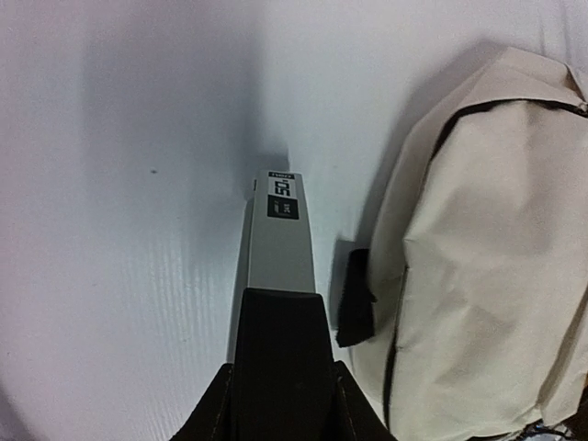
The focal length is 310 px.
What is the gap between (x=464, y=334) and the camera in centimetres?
16.0

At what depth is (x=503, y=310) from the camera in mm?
150

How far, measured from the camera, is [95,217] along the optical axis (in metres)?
0.170

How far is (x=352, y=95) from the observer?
7.07 inches

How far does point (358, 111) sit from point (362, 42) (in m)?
0.045

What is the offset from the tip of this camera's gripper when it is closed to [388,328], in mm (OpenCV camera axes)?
(65, 21, 91)

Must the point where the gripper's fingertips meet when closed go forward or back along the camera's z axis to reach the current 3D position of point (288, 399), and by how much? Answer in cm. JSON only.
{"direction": "back", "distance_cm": 2.5}

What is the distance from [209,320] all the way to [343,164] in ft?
0.441

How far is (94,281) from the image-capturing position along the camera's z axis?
18.0 cm

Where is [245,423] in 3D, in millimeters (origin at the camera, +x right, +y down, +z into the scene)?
(-9, 48, 61)

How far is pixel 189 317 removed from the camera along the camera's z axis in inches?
7.77

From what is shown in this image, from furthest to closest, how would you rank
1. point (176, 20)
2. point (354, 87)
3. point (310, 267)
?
1. point (354, 87)
2. point (176, 20)
3. point (310, 267)

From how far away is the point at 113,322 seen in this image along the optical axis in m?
0.189

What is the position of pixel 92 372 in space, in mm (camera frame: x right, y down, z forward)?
(-155, 127, 196)

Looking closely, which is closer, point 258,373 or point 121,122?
point 258,373

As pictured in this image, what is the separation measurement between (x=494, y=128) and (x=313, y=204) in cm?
12.1

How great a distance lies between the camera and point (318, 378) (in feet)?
0.242

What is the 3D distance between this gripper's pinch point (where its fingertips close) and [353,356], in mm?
147

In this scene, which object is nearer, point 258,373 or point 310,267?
point 258,373

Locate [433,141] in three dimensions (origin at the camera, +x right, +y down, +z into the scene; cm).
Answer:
(8.9, -4.4, 17.1)

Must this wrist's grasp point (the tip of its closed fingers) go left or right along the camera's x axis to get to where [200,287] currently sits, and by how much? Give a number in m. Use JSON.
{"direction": "left", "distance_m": 0.055}

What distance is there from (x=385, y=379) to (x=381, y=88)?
0.179 m

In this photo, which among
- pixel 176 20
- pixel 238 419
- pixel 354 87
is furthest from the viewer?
pixel 354 87

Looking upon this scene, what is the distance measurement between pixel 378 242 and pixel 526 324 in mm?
114

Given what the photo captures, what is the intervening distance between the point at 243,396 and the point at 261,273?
44mm

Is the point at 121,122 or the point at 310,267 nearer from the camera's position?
the point at 310,267

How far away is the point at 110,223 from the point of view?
17.3 cm
